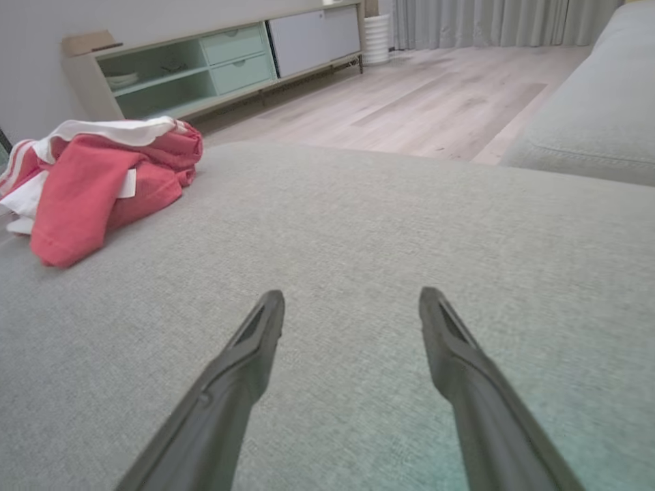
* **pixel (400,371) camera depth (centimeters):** 14
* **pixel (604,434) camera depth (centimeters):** 11
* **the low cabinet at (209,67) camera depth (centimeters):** 192
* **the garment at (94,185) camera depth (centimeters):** 30
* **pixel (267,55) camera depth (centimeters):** 217
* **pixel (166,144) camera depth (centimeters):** 37
